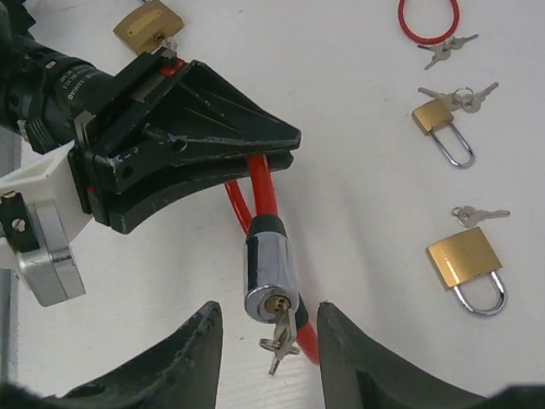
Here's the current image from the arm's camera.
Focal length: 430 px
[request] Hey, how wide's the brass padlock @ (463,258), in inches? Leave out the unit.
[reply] 1.9
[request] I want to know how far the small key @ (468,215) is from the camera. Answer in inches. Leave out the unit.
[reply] 14.7
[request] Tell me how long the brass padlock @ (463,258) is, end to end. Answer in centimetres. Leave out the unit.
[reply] 7.1
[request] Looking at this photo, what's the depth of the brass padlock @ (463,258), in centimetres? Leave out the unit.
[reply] 34.8
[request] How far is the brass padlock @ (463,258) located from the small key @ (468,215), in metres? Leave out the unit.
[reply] 0.048
